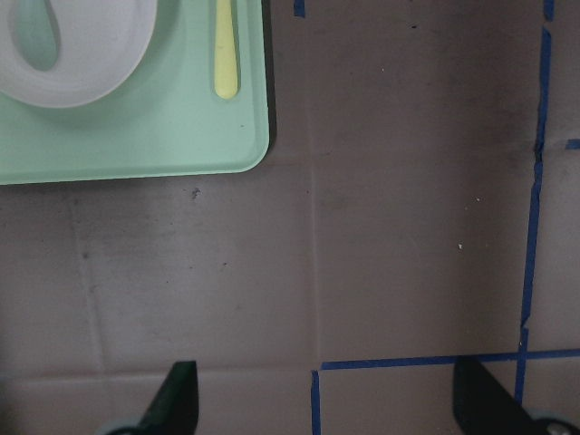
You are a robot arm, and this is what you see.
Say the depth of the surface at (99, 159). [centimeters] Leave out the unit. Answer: 42.2
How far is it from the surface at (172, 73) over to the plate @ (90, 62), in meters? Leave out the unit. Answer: 0.078
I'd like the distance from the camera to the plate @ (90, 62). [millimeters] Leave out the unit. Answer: 400
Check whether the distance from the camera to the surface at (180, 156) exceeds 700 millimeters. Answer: No.
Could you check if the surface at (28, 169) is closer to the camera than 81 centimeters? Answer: Yes.
